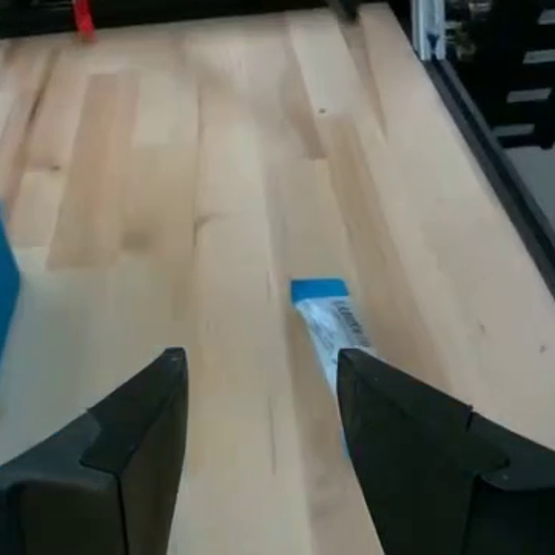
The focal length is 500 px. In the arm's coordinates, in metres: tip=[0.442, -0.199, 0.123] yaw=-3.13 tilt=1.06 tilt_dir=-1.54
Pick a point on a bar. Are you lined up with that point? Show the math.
Bar: pixel (333, 322)
Spot straight below the gripper: (255, 524)
Gap right in the picture ≈ 0.040 m
Gap up in the picture ≈ 0.084 m
Picture right, in the arm's axes = (cos(yaw), sin(yaw)) = (cos(-3.13), sin(-3.13)) = (-1.000, -0.012)
Picture up, in the arm's axes = (-sin(yaw), cos(yaw)) = (0.012, -1.000)
Move = gap right * picture right + gap up * picture up = 0.040 * (-1.000, -0.012) + 0.084 * (0.012, -1.000) = (-0.039, -0.084) m
New position = tip + move = (0.442, -0.199) + (-0.039, -0.084) = (0.403, -0.283) m
Length of the move = sqrt((-0.039)^2 + (-0.084)^2) = 0.093 m
Lined up (within 0.02 m)? 0.093 >= 0.02, so no
